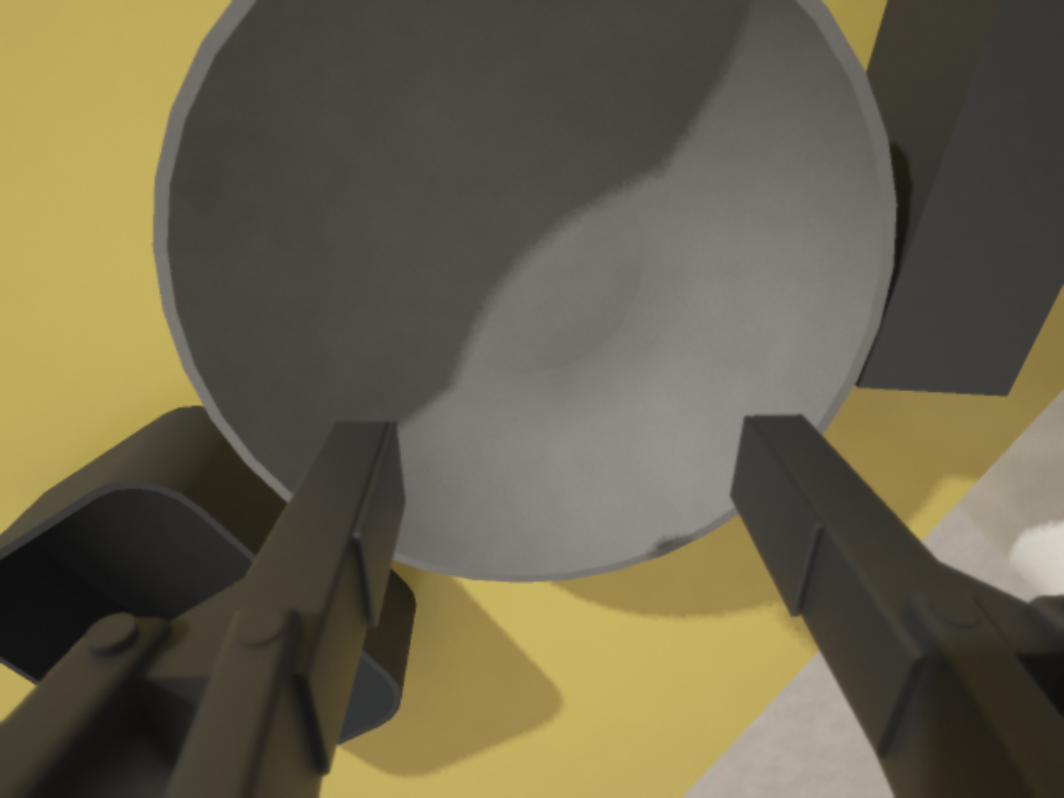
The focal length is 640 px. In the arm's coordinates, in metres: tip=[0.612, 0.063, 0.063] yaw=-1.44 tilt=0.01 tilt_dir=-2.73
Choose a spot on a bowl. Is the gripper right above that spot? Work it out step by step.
Bowl: at (526, 255)
Spot straight below the gripper: (544, 296)
Offset right in the picture ≈ -0.005 m
Offset up in the picture ≈ 0.013 m
Picture right, in the arm's axes = (cos(yaw), sin(yaw)) = (cos(-1.44), sin(-1.44)) = (0.130, -0.991)
Picture up, in the arm's axes = (-sin(yaw), cos(yaw)) = (0.991, 0.130)
Move = offset right * picture right + offset up * picture up = -0.005 * (0.130, -0.991) + 0.013 * (0.991, 0.130) = (0.012, 0.007) m
New position = tip + move = (0.612, 0.063) + (0.012, 0.007) = (0.624, 0.070) m
Distance to move = sqrt(0.012^2 + 0.007^2) = 0.014 m
Lined up (within 0.02 m)? 0.014 < 0.02, so yes
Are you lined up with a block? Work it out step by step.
Block: at (970, 190)
Spot straight below the gripper: (544, 296)
Offset right in the picture ≈ 0.091 m
Offset up in the picture ≈ 0.037 m
Picture right, in the arm's axes = (cos(yaw), sin(yaw)) = (cos(-1.44), sin(-1.44)) = (0.130, -0.991)
Picture up, in the arm's axes = (-sin(yaw), cos(yaw)) = (0.991, 0.130)
Move = offset right * picture right + offset up * picture up = 0.091 * (0.130, -0.991) + 0.037 * (0.991, 0.130) = (0.048, -0.085) m
New position = tip + move = (0.612, 0.063) + (0.048, -0.085) = (0.660, -0.022) m
Distance to move = sqrt(0.048^2 + (-0.085)^2) = 0.098 m
Lined up (within 0.02 m)? 0.098 >= 0.02, so no
